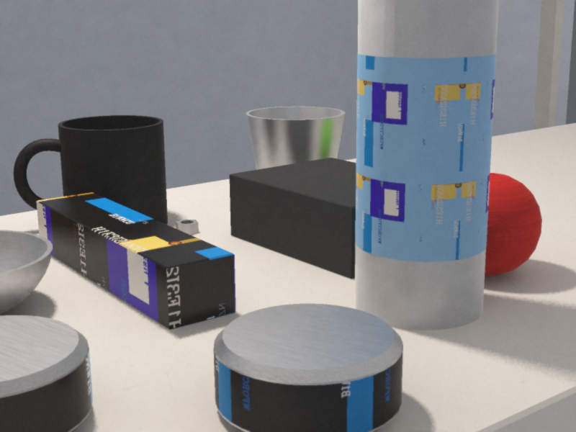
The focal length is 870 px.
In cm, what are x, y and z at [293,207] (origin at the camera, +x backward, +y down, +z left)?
(-60.5, -0.6, -0.4)

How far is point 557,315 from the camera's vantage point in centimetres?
50.4

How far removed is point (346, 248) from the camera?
22.35 inches

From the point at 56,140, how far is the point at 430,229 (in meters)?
0.335

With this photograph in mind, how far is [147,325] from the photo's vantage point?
0.494 metres

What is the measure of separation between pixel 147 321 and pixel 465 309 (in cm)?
18.1

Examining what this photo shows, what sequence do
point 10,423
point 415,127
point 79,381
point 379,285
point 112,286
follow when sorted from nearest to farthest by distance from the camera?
point 10,423, point 79,381, point 415,127, point 379,285, point 112,286

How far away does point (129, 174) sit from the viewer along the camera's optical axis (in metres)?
0.662

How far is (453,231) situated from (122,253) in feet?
0.648

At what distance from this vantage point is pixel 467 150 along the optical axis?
1.518 ft

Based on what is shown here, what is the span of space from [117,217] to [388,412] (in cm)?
27.9

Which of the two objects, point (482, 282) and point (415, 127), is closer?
point (415, 127)

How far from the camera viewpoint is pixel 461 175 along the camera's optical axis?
0.464 m

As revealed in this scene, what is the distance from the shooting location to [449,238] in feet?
1.546

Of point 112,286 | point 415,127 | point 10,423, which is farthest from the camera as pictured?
point 112,286

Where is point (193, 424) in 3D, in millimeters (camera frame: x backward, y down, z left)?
(-380, 92, 42)

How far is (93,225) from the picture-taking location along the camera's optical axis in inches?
22.19

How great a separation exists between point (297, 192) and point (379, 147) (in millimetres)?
138

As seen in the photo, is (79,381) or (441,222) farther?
(441,222)

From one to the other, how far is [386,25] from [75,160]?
305 mm

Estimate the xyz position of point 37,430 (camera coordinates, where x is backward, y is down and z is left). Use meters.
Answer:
(-0.352, 0.087, 0.102)

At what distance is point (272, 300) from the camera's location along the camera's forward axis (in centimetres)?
53.2
